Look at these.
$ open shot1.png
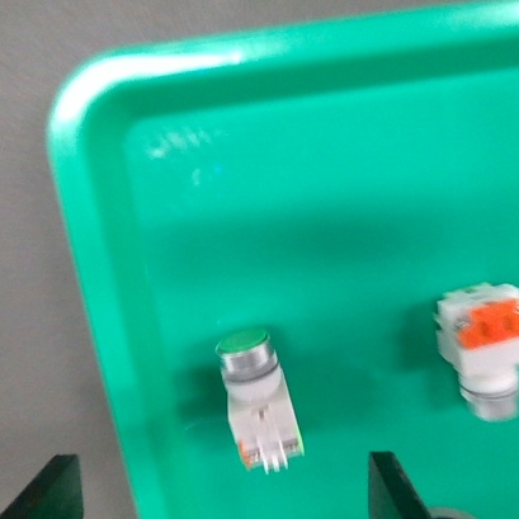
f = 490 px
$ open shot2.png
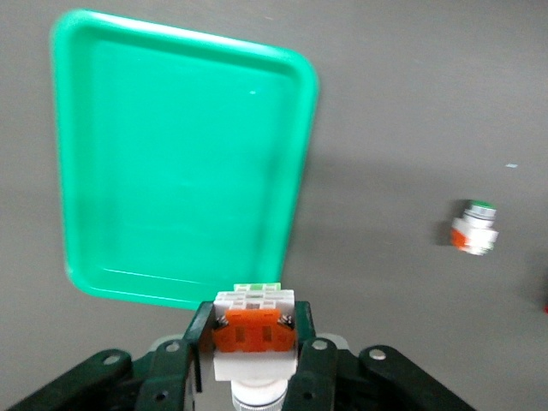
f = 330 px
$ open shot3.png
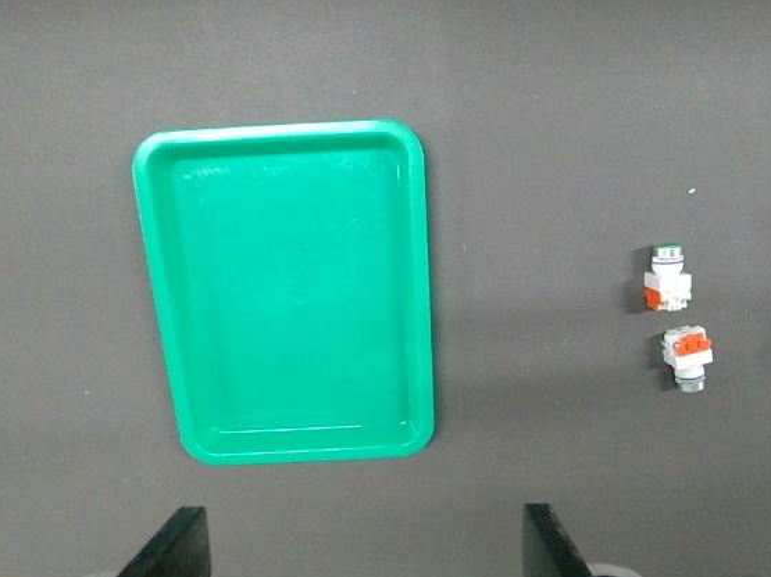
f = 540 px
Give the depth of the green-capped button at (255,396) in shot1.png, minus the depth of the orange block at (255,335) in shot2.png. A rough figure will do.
9 cm

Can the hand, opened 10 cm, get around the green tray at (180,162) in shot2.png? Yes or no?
no

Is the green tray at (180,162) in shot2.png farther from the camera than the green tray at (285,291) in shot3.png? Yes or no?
no

